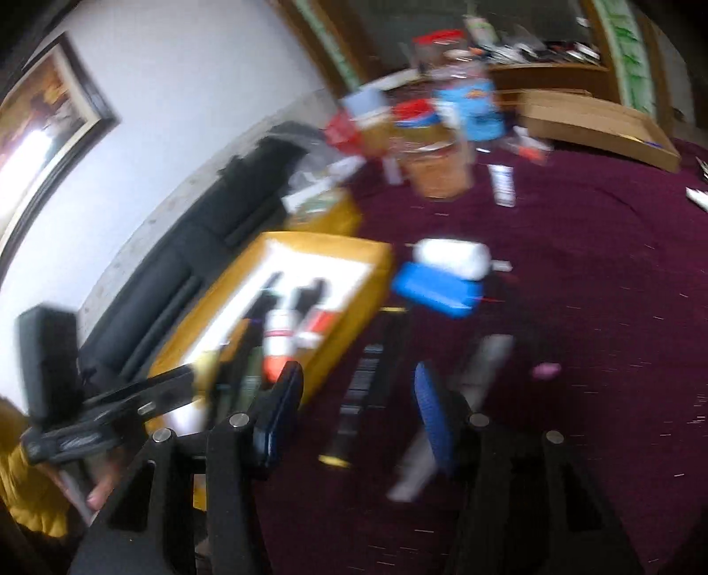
- Report the depth value at the point at x=257, y=139. In cm, please. Just the number.
= 129.9
- Depth difference? the point at x=260, y=118 vs. the silver pen at x=482, y=367. In cm, please. Just the number.
= 108.9
- Is the point at x=188, y=207 or is the tray at x=310, y=248 the farther one from the camera?
= point at x=188, y=207
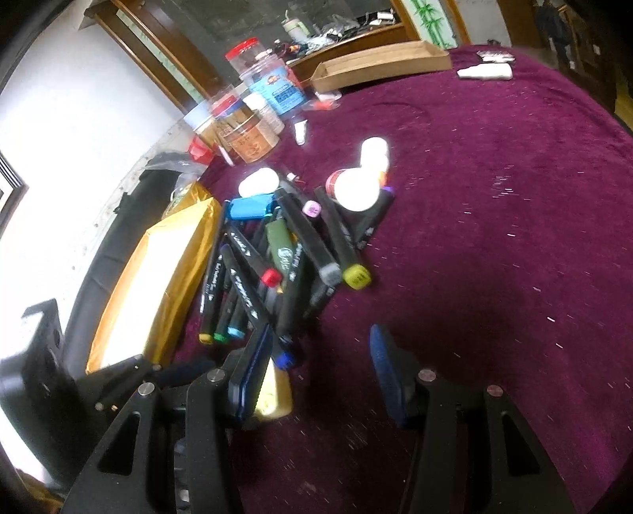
- Report the depth value at the point at x=246, y=330. In cm, please. Just the number.
= 19.5
- Depth difference? the point at x=149, y=211 vs. the case at x=273, y=391. In cm, please. Just the number.
= 98.4
- Is the point at x=345, y=314 or is the point at x=156, y=210 the farther one from the camera?
= point at x=156, y=210
